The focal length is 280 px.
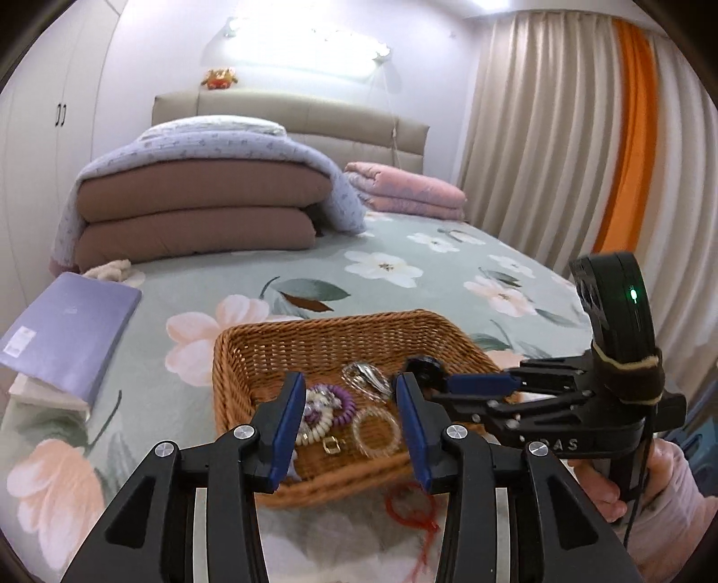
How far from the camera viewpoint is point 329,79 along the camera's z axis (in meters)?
1.377

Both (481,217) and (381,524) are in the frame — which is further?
(481,217)

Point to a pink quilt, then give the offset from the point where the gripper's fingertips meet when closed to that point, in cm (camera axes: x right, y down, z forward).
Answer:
(404, 189), offset (24.6, -60.6, 111.1)

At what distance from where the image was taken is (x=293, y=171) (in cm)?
57.8

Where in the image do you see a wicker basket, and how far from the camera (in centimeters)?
(251, 354), 27.2 centimeters

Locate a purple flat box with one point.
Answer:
(67, 328)

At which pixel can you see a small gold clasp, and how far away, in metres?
[331, 445], 0.221 metres

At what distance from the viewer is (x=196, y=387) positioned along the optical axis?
0.260 m

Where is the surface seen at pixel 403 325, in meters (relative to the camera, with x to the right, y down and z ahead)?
(0.062, 0.024, 0.345)

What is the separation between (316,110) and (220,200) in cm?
125.1

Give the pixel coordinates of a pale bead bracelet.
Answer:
(376,433)

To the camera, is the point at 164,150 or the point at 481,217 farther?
the point at 481,217

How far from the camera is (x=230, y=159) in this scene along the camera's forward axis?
1.633 ft

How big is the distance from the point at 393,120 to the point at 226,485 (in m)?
2.028

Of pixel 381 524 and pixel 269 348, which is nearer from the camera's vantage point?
pixel 381 524

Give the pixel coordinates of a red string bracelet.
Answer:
(411, 511)

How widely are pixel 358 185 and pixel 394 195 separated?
22.4 cm

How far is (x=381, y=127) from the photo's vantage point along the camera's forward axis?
1.556m

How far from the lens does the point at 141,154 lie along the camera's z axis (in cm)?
37.1

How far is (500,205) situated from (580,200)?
653mm

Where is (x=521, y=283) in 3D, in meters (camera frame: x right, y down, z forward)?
(0.518, -0.073, 0.744)

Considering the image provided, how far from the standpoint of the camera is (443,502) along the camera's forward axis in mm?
195

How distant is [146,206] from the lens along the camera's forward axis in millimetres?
428
